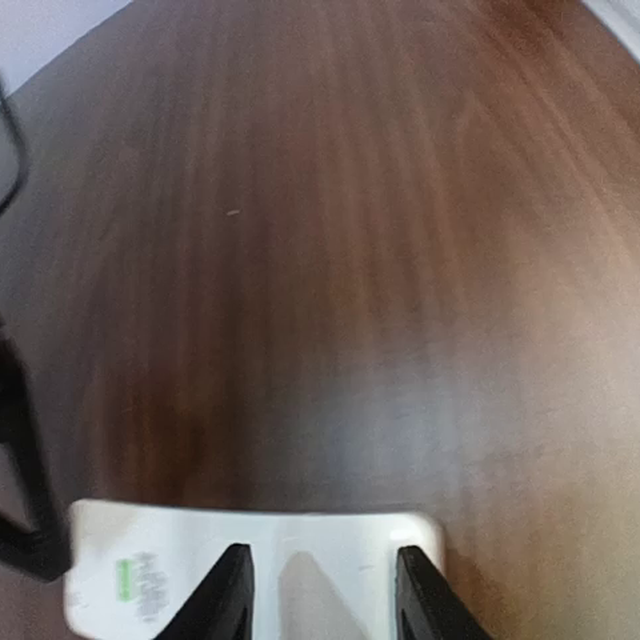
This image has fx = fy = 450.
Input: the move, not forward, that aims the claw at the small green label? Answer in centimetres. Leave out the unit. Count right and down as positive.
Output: -6.8, 3.8
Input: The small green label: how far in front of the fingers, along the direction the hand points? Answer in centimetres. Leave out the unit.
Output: 2.0
